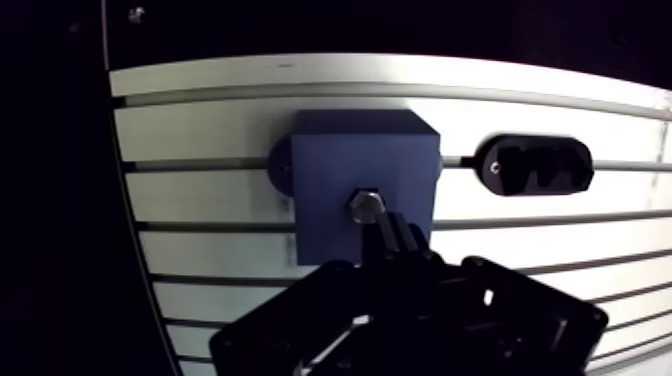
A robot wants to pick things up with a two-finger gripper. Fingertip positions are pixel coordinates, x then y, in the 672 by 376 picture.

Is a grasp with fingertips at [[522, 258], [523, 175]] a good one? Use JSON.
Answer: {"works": false, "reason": "finger_hits_object"}

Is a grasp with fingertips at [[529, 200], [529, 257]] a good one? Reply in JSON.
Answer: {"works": false, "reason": "misses"}

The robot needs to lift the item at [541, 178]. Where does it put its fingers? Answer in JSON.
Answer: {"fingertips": [[539, 131], [540, 198]]}

